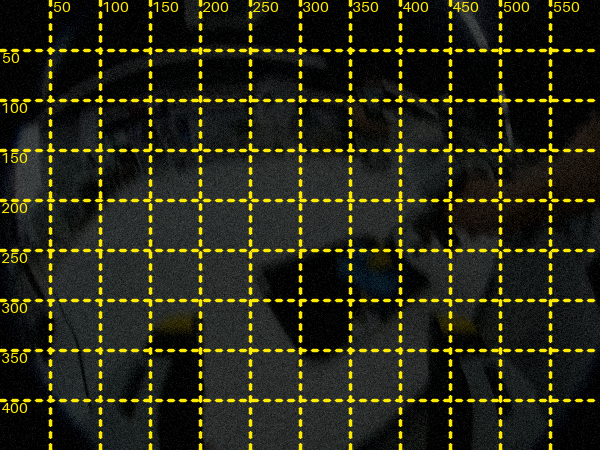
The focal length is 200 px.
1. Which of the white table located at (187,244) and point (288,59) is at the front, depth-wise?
white table located at (187,244)
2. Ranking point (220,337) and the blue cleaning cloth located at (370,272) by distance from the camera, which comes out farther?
blue cleaning cloth located at (370,272)
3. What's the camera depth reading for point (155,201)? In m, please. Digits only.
0.510
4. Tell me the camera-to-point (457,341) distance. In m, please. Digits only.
0.063
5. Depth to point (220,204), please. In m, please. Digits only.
0.485
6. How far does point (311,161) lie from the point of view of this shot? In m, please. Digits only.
1.077
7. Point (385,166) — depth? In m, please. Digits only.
0.938
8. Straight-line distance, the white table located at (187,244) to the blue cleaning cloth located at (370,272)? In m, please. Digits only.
0.321
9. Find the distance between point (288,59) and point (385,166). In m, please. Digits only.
4.612
